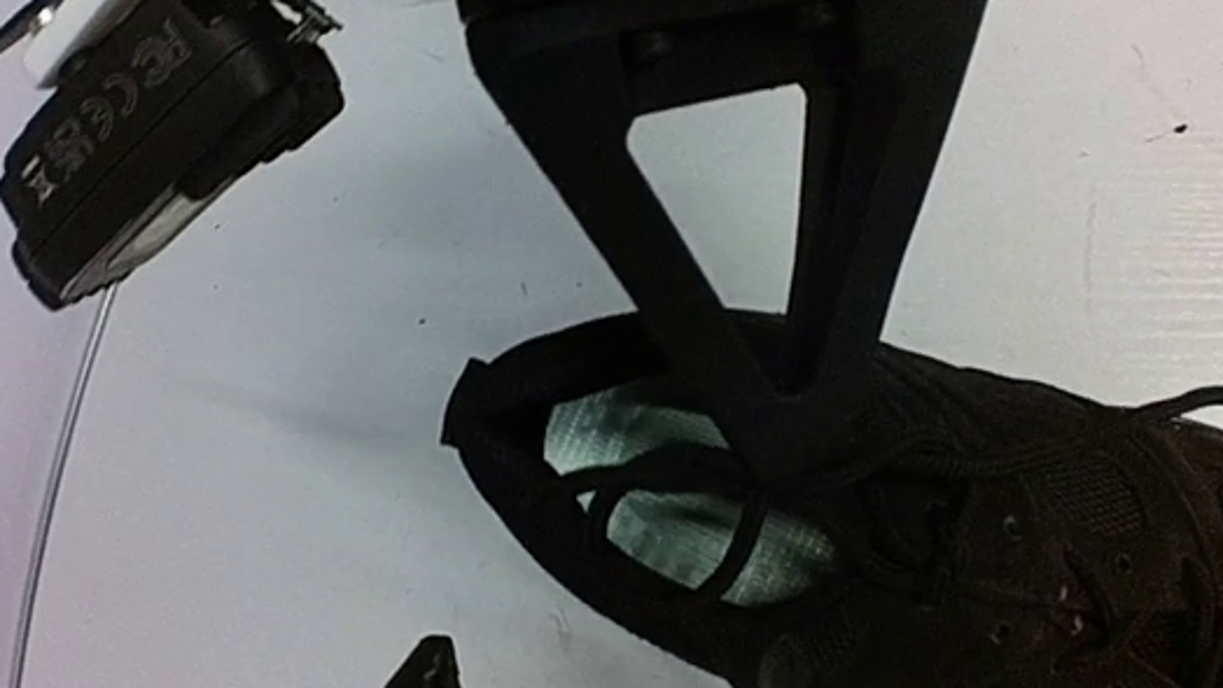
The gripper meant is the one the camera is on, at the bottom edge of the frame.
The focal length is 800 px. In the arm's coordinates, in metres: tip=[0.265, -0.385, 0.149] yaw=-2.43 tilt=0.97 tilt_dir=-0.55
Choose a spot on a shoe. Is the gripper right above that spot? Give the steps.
Shoe: at (1051, 593)
Going straight down, the gripper lands at: (753, 649)
Error right in the image ≈ 0.058 m
Error up in the image ≈ 0.005 m
Image right, in the arm's axes = (cos(yaw), sin(yaw)) = (cos(-2.43), sin(-2.43)) = (-0.757, -0.653)
Image up, in the arm's axes = (-sin(yaw), cos(yaw)) = (0.653, -0.757)
Move = error right * image right + error up * image up = 0.058 * (-0.757, -0.653) + 0.005 * (0.653, -0.757) = (-0.041, -0.042) m
Target = tip + move = (0.265, -0.385) + (-0.041, -0.042) = (0.224, -0.427) m
Length of the move = sqrt((-0.041)^2 + (-0.042)^2) = 0.059 m
Lined up (within 0.02 m)? 0.059 >= 0.02, so no
